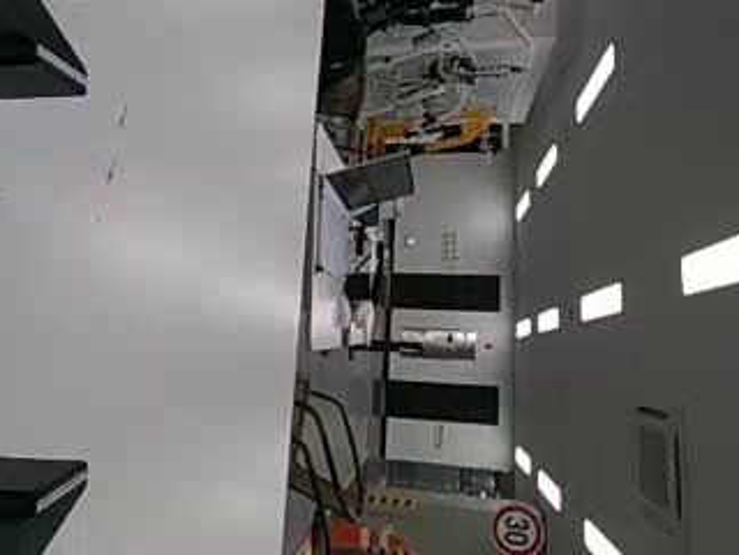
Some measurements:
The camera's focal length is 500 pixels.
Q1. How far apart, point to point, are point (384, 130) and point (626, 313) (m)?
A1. 3.746 m

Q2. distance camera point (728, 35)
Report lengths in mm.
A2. 3184 mm

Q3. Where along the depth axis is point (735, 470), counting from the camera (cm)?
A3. 300.1 cm

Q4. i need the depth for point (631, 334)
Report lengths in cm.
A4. 448.1 cm

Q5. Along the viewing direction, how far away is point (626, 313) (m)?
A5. 4.598 m

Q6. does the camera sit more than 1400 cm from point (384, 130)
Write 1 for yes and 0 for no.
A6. 0

